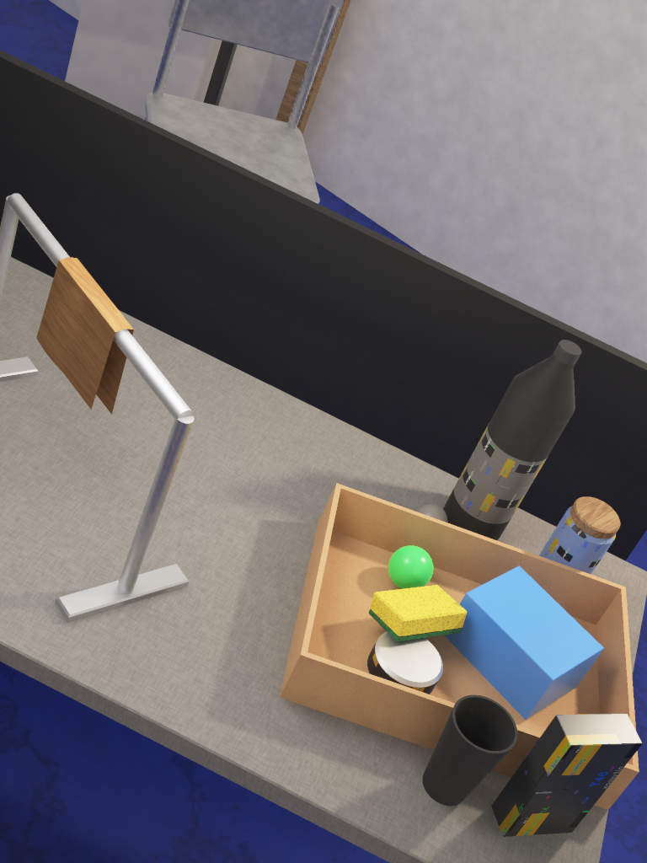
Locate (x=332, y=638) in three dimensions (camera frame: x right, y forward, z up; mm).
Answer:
(10, 1534, -245)

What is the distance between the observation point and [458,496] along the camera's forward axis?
5.729 ft

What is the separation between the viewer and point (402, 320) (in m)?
1.999

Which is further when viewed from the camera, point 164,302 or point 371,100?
point 371,100

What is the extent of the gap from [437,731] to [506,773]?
0.328ft

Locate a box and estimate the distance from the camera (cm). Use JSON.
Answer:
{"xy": [565, 774], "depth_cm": 133.8}

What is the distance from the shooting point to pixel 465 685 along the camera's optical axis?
1548 mm

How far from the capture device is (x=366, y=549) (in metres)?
1.671

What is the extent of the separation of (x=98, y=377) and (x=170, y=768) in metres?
1.227

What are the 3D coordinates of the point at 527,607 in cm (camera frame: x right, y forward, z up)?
(24.8, 157.2, -21.3)

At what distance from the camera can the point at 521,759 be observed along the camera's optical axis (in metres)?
1.449

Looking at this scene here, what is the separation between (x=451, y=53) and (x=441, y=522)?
2616mm

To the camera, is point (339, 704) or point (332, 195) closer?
point (339, 704)

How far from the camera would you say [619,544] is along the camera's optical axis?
208.8cm

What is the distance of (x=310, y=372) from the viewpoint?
2102mm

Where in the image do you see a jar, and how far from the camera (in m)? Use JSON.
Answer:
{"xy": [583, 534], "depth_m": 1.639}

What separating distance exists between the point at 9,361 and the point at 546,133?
2.526 m

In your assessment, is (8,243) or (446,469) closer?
(8,243)

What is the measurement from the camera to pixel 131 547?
4.678 ft
